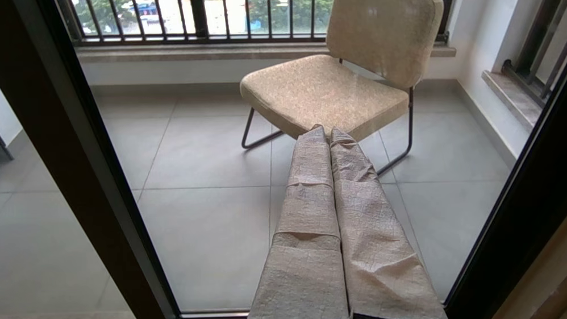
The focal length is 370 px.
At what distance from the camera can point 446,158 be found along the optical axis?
5.847ft

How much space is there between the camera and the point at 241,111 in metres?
2.165

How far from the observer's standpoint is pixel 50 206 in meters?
1.648

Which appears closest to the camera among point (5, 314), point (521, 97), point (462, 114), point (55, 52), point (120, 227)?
point (55, 52)

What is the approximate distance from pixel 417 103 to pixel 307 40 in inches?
29.48

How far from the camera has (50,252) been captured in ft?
4.822

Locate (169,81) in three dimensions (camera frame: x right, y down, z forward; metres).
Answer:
(-0.698, -0.474, 2.300)

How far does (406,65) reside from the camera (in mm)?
1528

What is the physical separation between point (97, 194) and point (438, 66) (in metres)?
2.111

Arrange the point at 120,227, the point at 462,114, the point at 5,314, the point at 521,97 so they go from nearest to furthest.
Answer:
the point at 120,227 < the point at 5,314 < the point at 521,97 < the point at 462,114

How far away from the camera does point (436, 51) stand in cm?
216.3

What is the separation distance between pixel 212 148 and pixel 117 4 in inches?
39.62

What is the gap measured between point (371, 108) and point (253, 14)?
3.465 ft

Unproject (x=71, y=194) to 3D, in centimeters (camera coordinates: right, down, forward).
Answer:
(-40.2, 6.7, 71.2)

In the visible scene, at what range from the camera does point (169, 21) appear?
2170 mm

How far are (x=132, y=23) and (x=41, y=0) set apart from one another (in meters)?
1.810

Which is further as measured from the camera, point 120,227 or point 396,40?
point 396,40

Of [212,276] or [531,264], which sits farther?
[212,276]

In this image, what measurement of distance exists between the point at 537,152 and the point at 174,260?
1.244 metres

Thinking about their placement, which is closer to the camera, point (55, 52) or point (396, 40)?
point (55, 52)

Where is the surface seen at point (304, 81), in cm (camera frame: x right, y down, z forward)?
(9.7, -34.2, 164.8)

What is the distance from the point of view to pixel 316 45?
214.9cm

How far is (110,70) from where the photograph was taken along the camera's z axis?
2.255 m
